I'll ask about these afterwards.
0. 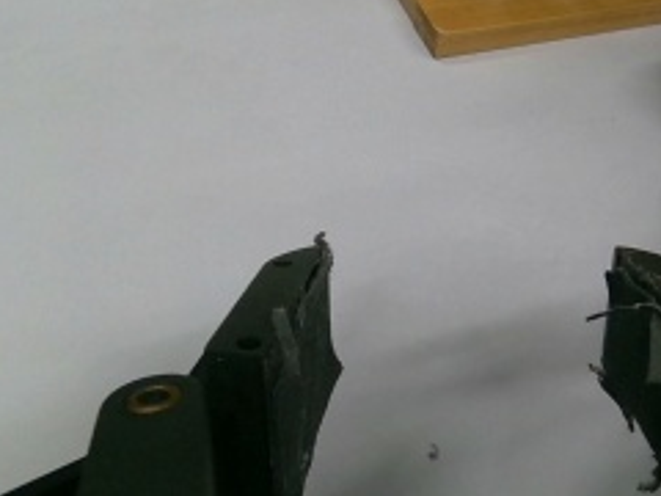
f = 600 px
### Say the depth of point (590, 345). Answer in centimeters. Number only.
14.3

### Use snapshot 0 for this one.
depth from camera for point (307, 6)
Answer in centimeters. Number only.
22.2

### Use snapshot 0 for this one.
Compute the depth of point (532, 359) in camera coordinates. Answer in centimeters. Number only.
14.1

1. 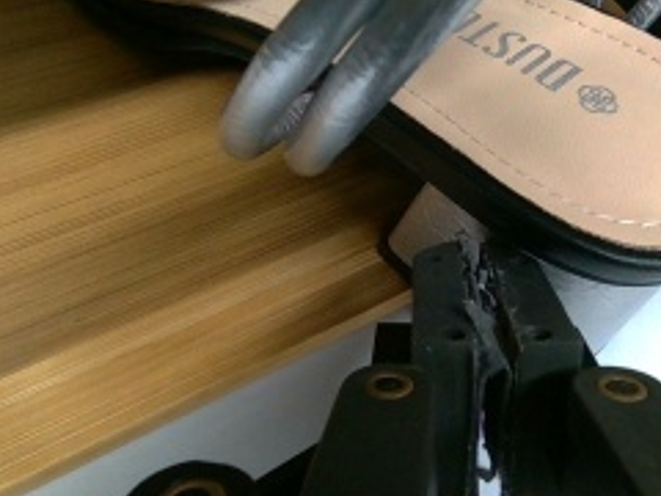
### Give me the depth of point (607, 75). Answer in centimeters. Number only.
9.9

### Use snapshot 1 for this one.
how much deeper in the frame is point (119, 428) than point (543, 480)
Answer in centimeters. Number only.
4.3

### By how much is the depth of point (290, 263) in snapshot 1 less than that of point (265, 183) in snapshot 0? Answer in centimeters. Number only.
3.7

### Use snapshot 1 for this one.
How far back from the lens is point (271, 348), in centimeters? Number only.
12.8

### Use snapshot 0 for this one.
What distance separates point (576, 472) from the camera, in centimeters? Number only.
12.5

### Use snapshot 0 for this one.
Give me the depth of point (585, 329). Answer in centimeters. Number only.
14.6

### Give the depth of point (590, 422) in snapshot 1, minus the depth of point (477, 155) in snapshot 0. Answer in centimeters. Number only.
-11.8

